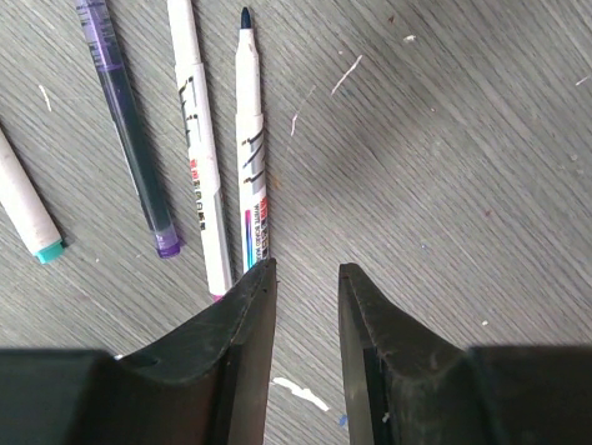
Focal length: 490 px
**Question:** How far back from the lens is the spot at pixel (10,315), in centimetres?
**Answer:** 23.5 centimetres, roughly.

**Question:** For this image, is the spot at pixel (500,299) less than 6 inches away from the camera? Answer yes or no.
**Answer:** No

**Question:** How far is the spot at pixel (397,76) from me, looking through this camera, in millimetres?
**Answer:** 173 millimetres.

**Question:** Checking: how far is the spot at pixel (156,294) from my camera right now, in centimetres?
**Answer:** Estimated at 22.2 centimetres.

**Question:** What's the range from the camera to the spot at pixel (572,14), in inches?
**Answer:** It's roughly 6.3 inches from the lens.

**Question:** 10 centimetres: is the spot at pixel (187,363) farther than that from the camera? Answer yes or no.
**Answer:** No

